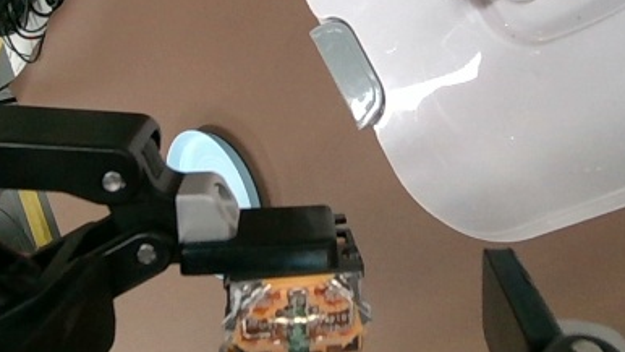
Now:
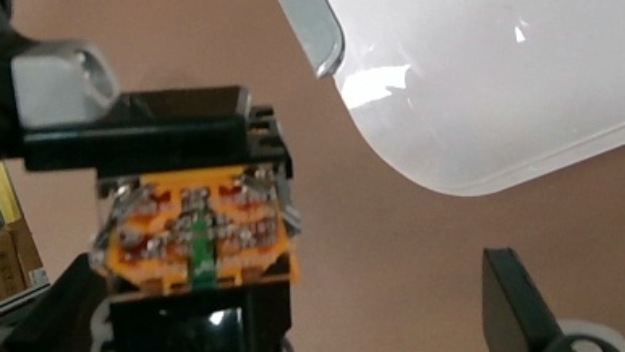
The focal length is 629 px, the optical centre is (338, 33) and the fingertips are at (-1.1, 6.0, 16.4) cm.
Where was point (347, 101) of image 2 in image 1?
[387, 151]
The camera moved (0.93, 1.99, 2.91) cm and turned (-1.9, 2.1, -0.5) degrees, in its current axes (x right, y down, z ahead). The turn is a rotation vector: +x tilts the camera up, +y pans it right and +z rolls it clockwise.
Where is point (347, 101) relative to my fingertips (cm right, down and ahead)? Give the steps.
In image 1: (387, 151)
Lens distortion: small
With the camera's turn undone = (387, 151) rotated by (1.9, -2.1, 0.5) degrees = (363, 130)
Parallax in y = 130 - 101 = 29 px
Pixels from centre = 130 - 33 = 97 px
Depth = (focal length * move down - pixels from centre * move ahead) / parallax = (629 * 1.99 - 97 * 2.91) / 29 = (1251.71 - 282.27) / 29 = 969.44 / 29 = 33.4 cm
Right of the camera = (x - centre x) * depth / focal length = (347 - 338) * 33.4 / 629 = 0.5 cm
Down from the camera = (y - centre y) * depth / focal length = (101 - 33) * 33.4 / 629 = 3.6 cm
Offset = (right, down, depth) - fingertips = (0.5, 3.6, 33.4) - (-1.1, 6.0, 16.4) = (1.6, -2.4, 17.0) cm
Between the fingers? no
